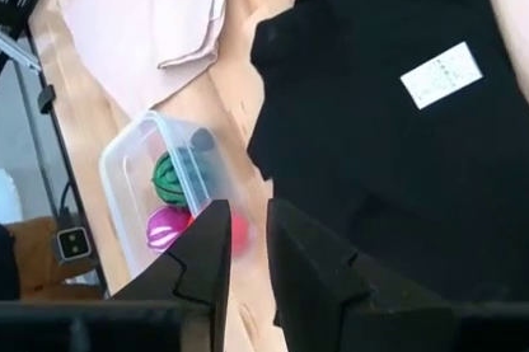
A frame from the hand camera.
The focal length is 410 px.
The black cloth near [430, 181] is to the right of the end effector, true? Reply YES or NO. YES
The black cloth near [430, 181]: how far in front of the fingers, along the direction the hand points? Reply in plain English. To be level with the black cloth near [430, 181], the gripper must still advance 16.4 cm.
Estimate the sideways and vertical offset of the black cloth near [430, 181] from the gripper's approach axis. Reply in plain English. The in-plane displacement from the gripper axis to the black cloth near [430, 181] amounts to 13.8 cm right and 6.8 cm down.
